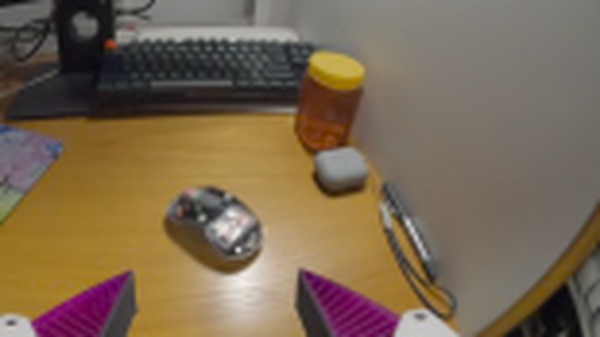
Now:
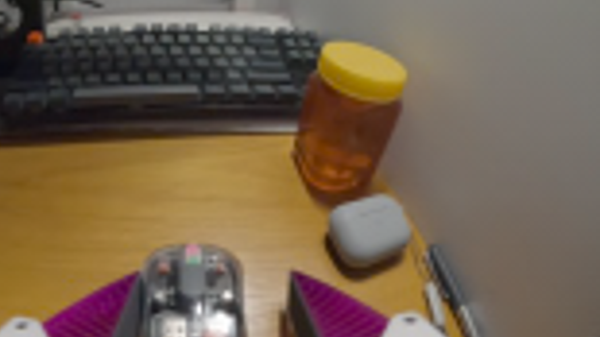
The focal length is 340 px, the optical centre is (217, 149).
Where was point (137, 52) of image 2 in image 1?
[189, 57]
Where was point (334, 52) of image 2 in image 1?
[318, 59]
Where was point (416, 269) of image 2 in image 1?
[373, 195]
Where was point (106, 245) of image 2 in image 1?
[178, 175]
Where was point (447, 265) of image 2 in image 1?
[396, 194]
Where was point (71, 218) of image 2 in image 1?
[153, 161]
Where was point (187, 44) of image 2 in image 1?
[223, 52]
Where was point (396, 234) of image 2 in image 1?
[359, 170]
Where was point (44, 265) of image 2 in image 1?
[138, 186]
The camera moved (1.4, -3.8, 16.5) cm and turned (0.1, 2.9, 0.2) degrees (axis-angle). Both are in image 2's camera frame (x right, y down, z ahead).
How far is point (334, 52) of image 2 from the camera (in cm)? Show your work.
Match in image 1: (318, 59)
Lens distortion: too large to triangulate
Estimated depth ≈ 24.7 cm
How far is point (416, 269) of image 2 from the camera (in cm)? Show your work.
Match in image 1: (373, 195)
Lens distortion: too large to triangulate
Estimated depth ≈ 22.8 cm
